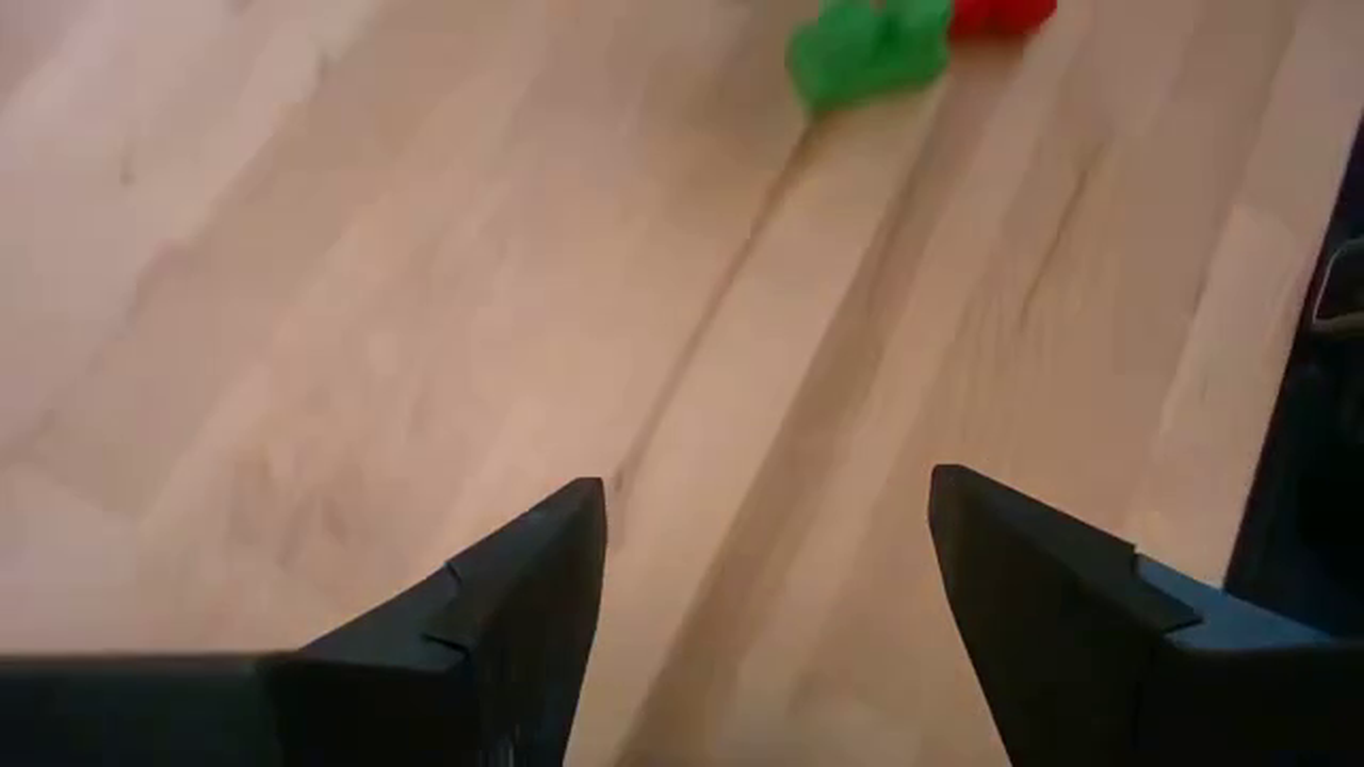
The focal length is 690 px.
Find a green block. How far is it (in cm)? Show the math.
Location: (868, 52)
Edge pixels: (787, 56), (947, 56)
Apparent size = 947 - 787 = 160 px
Actual size ≈ 6.8 cm
Distance = focal length × actual size / apparent size = 690 × 6.8 / 160 = 29.3 cm
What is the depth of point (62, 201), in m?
0.259
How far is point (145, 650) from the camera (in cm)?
23.1
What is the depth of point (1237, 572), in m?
0.284
